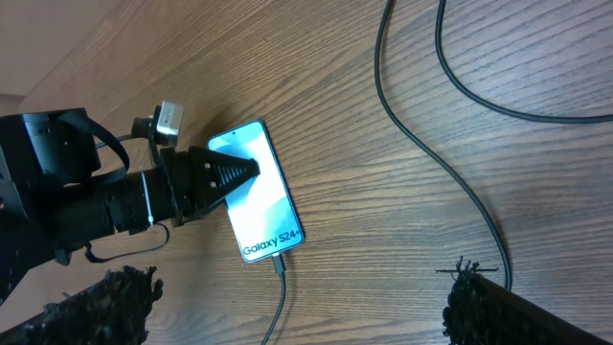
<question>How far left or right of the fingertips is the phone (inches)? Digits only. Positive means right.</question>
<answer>-2.0</answer>
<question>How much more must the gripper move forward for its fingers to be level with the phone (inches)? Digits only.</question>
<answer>9.9</answer>
